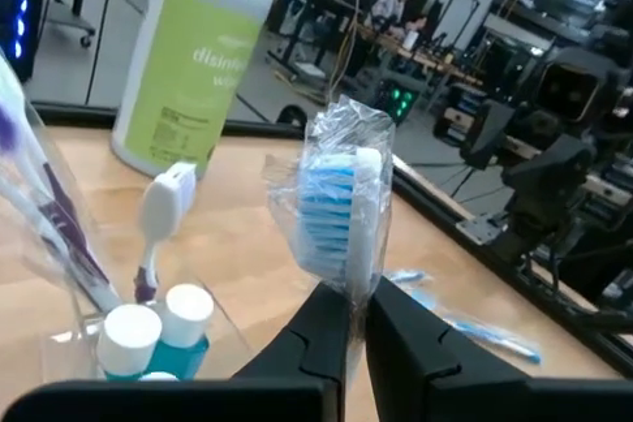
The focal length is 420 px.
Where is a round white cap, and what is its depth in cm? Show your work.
Pixel: (132, 326)
Edge pixels: (101, 333), (154, 346)
Apparent size = sqrt((154 - 101)^2 + (346 - 333)^2) = 55 px
Actual size ≈ 2.1 cm
Depth = focal length * actual size / apparent size = 420 * 2.1 / 55 = 16.0 cm
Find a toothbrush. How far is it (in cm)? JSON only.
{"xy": [169, 192], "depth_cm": 13.2}
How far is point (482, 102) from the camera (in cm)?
39.1
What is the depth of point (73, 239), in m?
0.191
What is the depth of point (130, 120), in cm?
41.9
